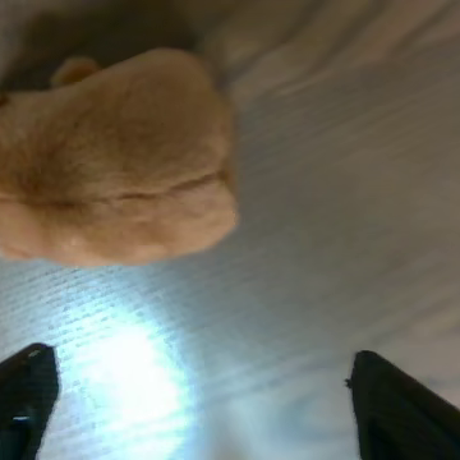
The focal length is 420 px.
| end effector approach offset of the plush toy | 2.6 inches |
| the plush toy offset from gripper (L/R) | Left 1.4 inches |
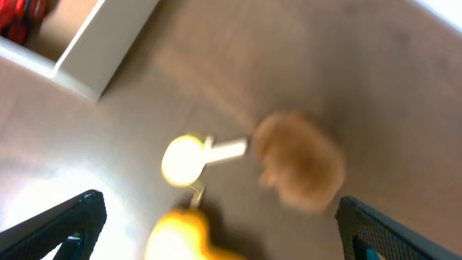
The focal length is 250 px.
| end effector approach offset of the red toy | 9.7 inches |
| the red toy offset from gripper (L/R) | Left 9.7 inches |
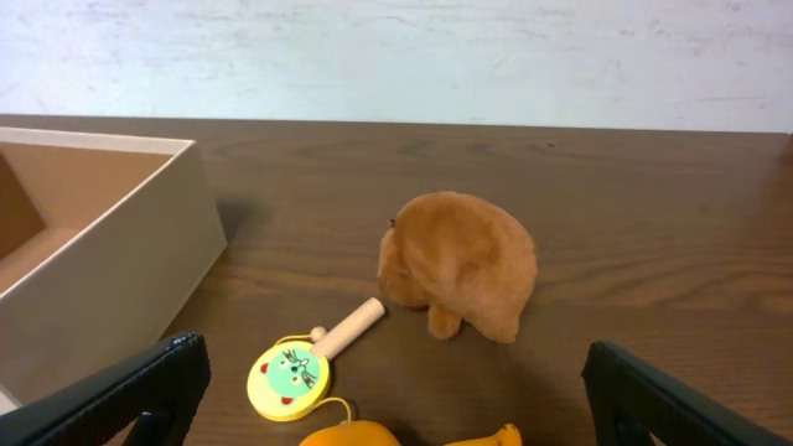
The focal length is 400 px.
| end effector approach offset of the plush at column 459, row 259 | 5.6 inches |
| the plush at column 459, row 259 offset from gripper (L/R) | Right 1.6 inches |
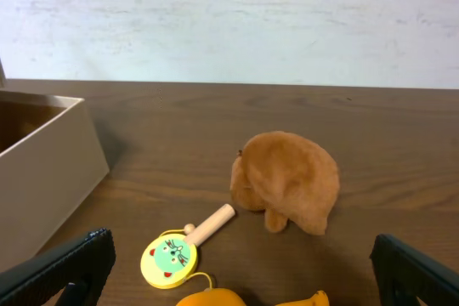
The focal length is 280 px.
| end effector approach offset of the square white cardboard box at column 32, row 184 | 5.4 inches |
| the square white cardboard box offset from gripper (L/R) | Left 7.4 inches |
